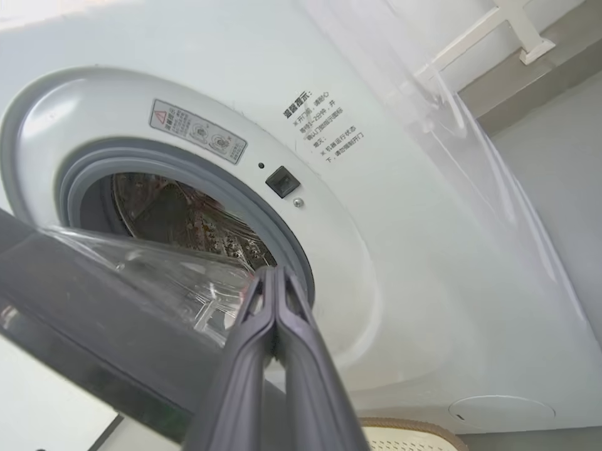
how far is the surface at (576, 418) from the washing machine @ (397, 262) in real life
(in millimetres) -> About 300mm, straight-line.
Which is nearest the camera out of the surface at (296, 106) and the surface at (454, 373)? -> Pretty sure it's the surface at (296, 106).
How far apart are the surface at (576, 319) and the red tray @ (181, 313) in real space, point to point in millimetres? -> I don't see any red tray in this image.
